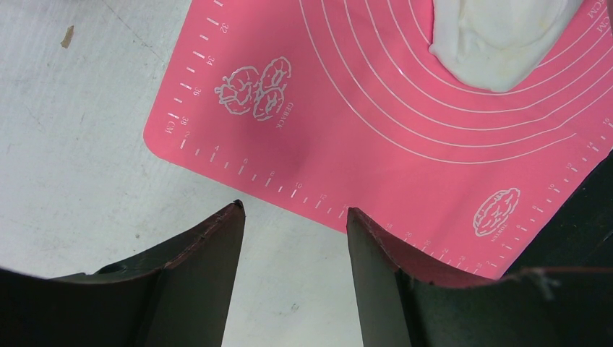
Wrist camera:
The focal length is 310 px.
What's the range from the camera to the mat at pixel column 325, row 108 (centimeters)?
19.5

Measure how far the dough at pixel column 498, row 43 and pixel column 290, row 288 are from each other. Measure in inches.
8.6

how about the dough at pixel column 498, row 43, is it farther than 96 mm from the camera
yes

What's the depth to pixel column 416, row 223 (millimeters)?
237

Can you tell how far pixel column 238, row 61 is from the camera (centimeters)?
17.8

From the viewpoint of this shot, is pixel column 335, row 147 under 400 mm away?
yes

